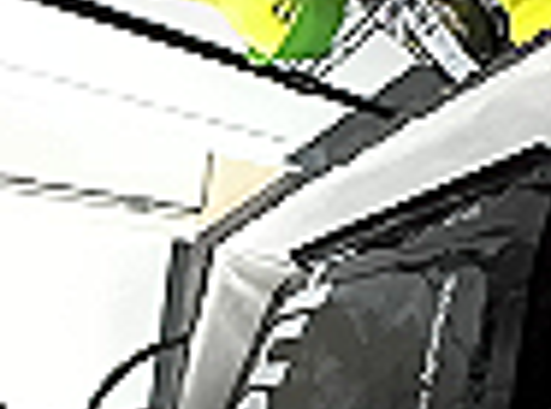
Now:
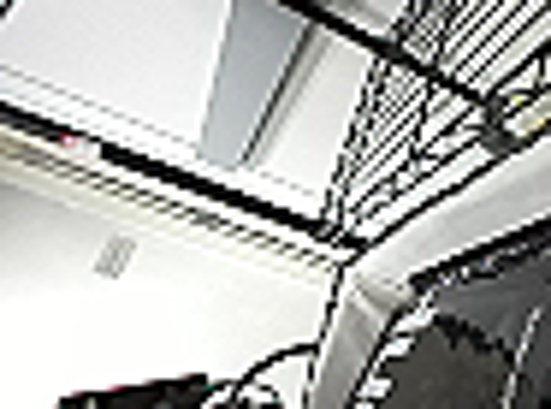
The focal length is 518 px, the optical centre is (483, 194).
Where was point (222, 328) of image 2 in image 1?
out of view
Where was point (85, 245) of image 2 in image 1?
out of view
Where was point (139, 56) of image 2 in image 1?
out of view
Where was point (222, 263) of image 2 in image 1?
out of view
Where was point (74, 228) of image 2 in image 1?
out of view
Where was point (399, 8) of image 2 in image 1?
out of view
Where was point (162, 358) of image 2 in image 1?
out of view
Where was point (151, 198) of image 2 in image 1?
out of view
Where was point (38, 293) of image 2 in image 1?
out of view
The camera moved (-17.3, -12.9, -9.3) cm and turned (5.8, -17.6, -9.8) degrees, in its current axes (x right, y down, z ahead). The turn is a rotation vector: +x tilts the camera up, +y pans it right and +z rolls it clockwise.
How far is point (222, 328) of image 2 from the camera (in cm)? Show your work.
Match in image 1: out of view, so can't triangulate
Depth ≈ 263.1 cm
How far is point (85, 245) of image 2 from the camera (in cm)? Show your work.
Match in image 1: out of view, so can't triangulate
Depth ≈ 246.2 cm
